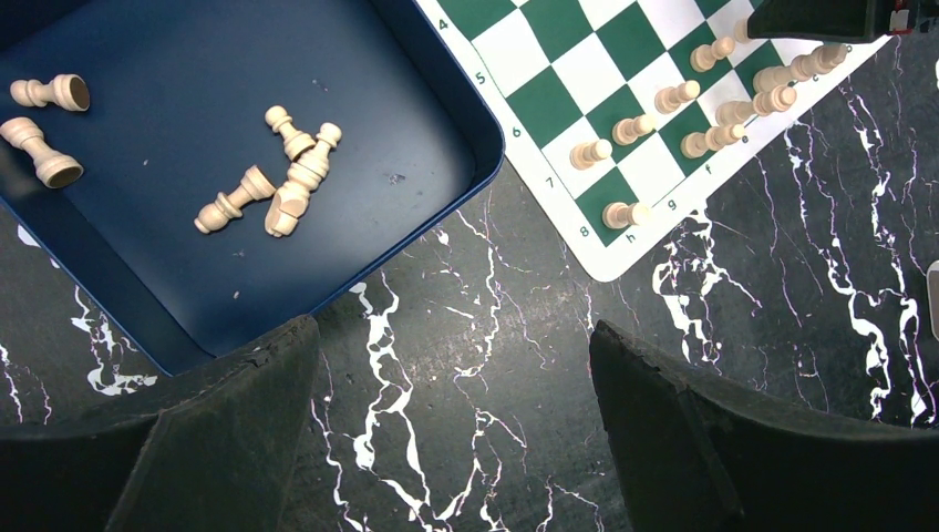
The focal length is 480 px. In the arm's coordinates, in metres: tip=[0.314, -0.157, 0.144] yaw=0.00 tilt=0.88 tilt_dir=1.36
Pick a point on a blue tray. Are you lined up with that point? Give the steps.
Blue tray: pixel (187, 65)
Going straight down, the gripper lands at: (399, 296)
Gap right in the picture: about -0.109 m
Gap up in the picture: about 0.118 m
Picture right, in the arm's axes = (cos(yaw), sin(yaw)) = (cos(0.00), sin(0.00)) = (1.000, 0.000)
Picture up, in the arm's axes = (-sin(yaw), cos(yaw)) = (0.000, 1.000)
Move = gap right * picture right + gap up * picture up = -0.109 * (1.000, 0.000) + 0.118 * (0.000, 1.000) = (-0.109, 0.118) m
Target = tip + move = (0.314, -0.157) + (-0.109, 0.118) = (0.205, -0.039) m
Distance to move = sqrt((-0.109)^2 + 0.118^2) = 0.161 m
Lined up (within 0.02 m)? 0.161 >= 0.02, so no
